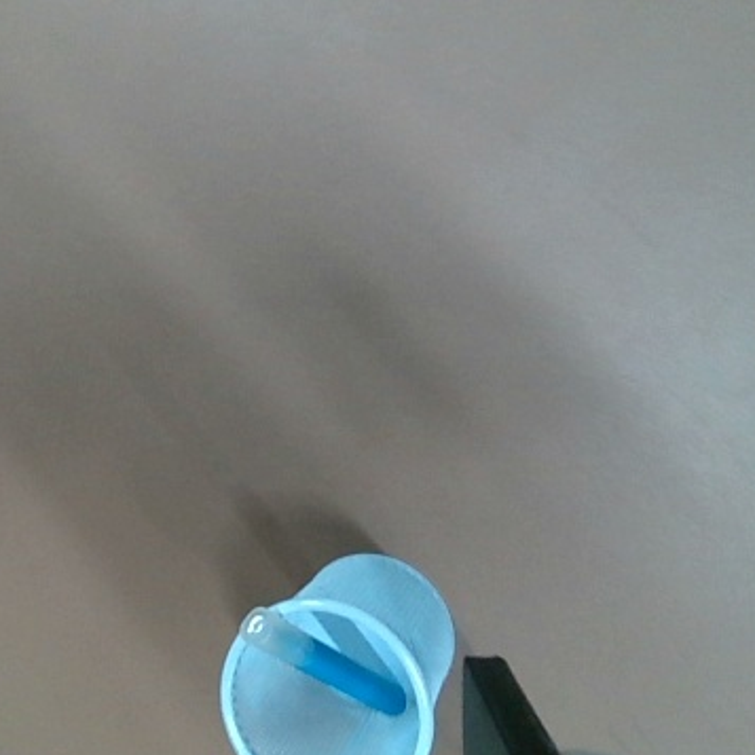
Measured against the claw, the pale blue cup lies right.
Relative to where the jaws point in the wrist view, the pale blue cup is 132 millimetres down.
Distance from the claw tips to the blue marker is estimated at 207 millimetres.
